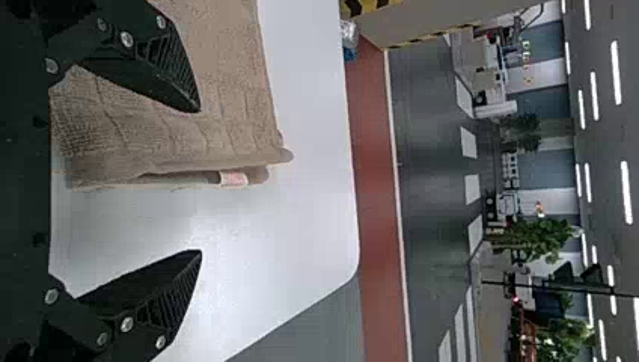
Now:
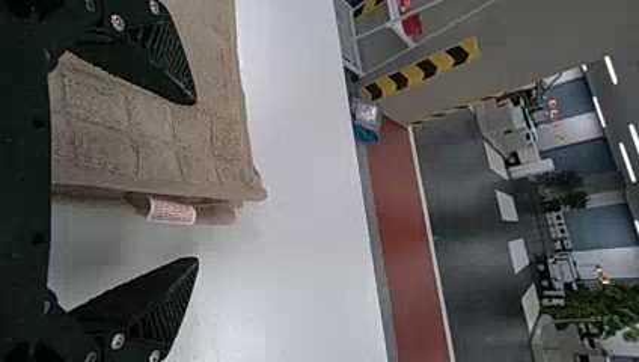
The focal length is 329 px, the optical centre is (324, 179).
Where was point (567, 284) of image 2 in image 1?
[509, 216]
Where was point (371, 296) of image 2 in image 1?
[347, 150]
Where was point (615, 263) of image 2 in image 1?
[552, 201]
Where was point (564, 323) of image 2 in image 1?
[500, 248]
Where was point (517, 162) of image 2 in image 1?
[484, 101]
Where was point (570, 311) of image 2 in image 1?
[507, 238]
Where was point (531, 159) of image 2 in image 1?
[497, 99]
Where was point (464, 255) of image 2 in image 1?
[424, 184]
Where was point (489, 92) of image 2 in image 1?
[467, 20]
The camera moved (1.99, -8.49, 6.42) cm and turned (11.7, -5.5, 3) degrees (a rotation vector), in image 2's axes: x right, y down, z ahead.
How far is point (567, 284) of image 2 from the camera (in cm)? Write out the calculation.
In image 1: (509, 216)
Lens distortion: small
Without the rotation = (509, 216) rotated by (-11.7, 5.5, -3) degrees = (566, 279)
Disparity in y = 279 - 284 = -5 px, too small to triangulate
Estimated depth ~ 748.4 cm
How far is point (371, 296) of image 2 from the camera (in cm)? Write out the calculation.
In image 1: (347, 150)
Lens distortion: small
Without the rotation = (347, 150) rotated by (-11.7, 5.5, -3) degrees = (379, 215)
Disparity in y = 215 - 296 = -81 px
Pixels from centre = 215 - 179 = 36 px
Depth = (focal length * move down - pixels from centre * move ahead) / disparity = (329 * (-8.49) - 36 * 6.42) / (-81) = (-2793.21 - 231.12) / (-81) = -3024.33 / (-81) = 37.3 cm
